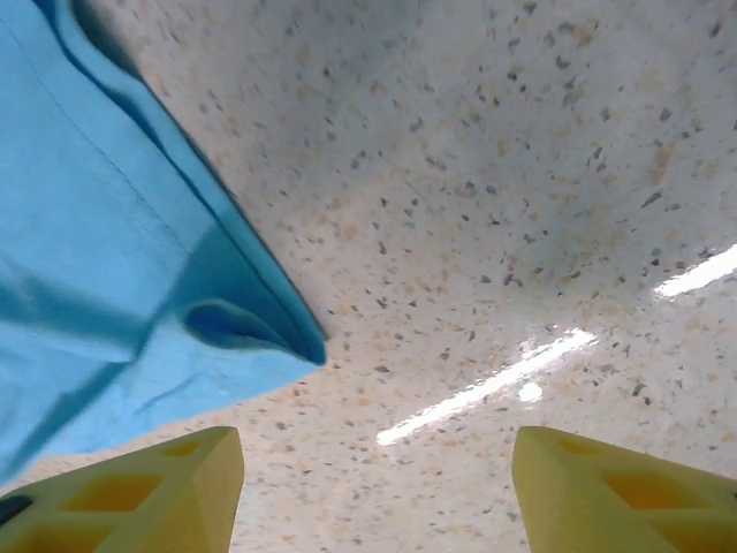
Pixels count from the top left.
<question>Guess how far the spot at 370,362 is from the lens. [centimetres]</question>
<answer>The spot at 370,362 sits about 14.3 cm away.</answer>
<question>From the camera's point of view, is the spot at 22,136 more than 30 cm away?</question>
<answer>no</answer>
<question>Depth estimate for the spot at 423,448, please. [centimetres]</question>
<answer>It's 14.9 cm away.</answer>
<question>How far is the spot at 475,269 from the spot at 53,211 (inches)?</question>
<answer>They're about 5.9 in apart.</answer>
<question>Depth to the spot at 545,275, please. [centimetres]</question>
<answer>Looks like 11.6 cm.</answer>
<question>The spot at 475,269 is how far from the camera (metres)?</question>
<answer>Roughly 0.121 m from the viewpoint.</answer>
